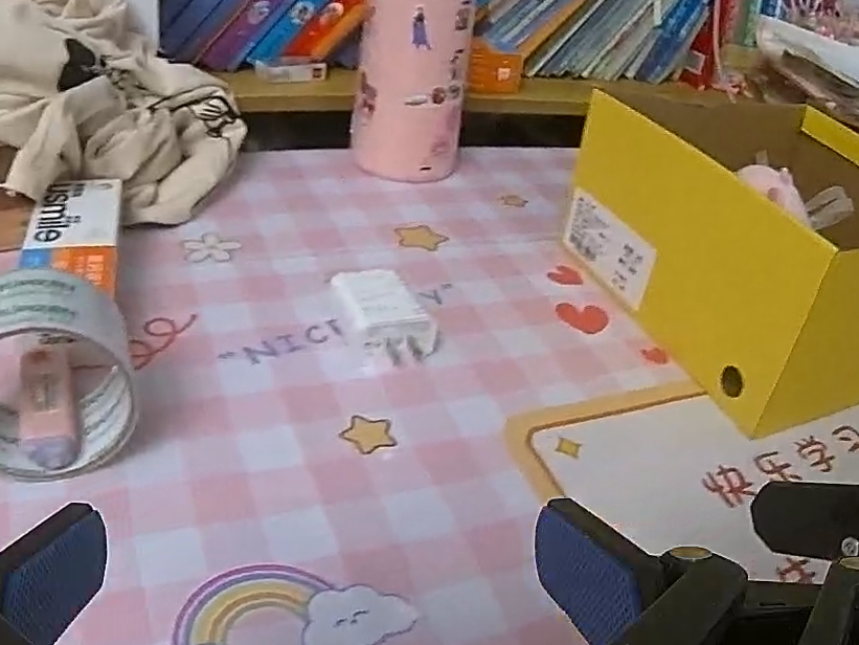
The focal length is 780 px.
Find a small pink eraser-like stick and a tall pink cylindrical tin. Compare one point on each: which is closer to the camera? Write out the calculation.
Small pink eraser-like stick: pixel (50, 440), depth: about 32.2 cm
Tall pink cylindrical tin: pixel (416, 38), depth: about 54.1 cm
Compare the depths: 32.2 < 54.1
Closer: small pink eraser-like stick
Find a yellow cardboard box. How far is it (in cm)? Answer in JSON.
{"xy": [789, 321], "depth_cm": 34.2}
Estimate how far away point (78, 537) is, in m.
0.12
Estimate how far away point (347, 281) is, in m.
0.43
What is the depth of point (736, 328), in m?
0.38
